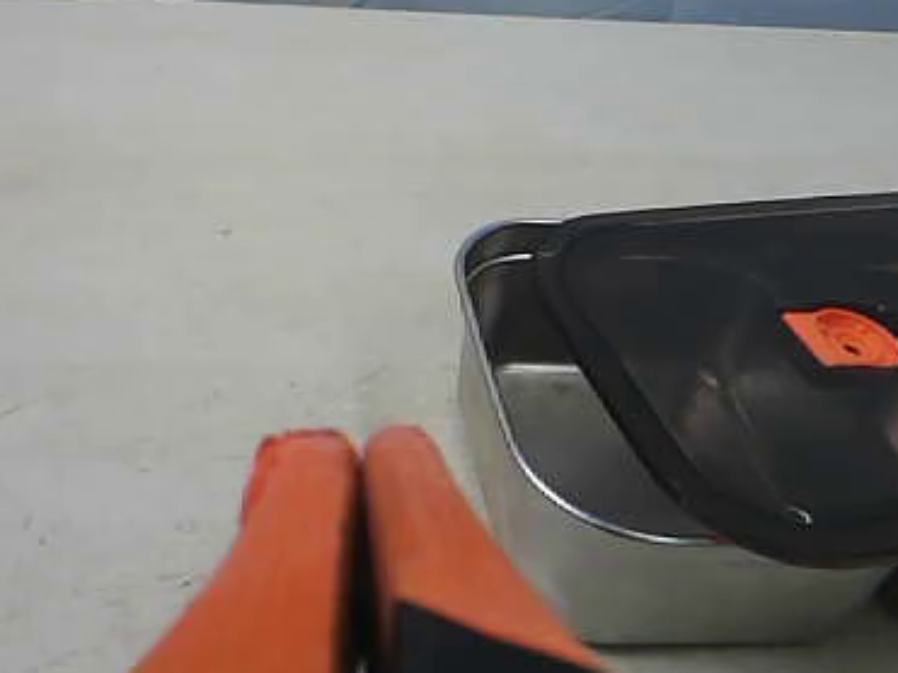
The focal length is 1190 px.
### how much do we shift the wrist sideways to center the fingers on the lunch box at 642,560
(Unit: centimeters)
right: 8.1

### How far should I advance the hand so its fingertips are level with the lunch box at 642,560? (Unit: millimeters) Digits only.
178

